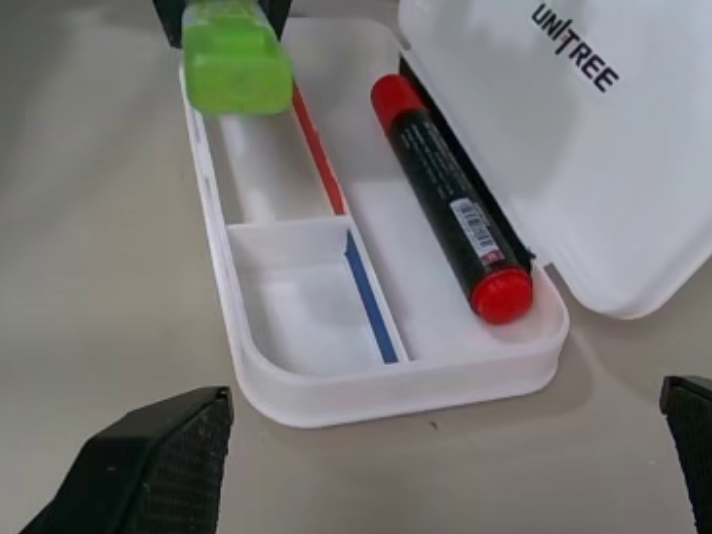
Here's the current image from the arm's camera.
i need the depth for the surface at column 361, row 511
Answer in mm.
178 mm
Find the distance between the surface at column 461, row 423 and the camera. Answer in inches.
8.1 in
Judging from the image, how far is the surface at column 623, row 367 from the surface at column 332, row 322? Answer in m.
0.088 m
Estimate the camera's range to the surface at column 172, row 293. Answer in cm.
23.0 cm
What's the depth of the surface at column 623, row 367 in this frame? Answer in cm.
22.7 cm
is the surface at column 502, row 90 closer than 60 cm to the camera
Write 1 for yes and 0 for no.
1
